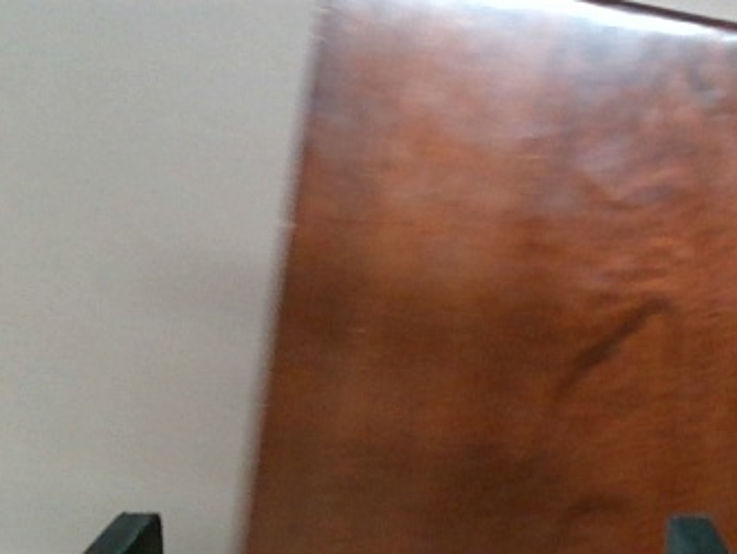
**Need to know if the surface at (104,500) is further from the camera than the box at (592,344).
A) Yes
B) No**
A

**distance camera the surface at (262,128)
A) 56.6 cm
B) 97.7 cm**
A

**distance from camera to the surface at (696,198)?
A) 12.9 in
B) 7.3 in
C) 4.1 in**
A

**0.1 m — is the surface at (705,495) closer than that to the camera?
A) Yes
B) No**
B

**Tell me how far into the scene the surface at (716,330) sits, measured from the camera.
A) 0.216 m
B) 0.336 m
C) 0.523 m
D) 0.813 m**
B

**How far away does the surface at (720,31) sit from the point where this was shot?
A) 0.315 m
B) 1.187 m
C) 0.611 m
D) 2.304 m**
A

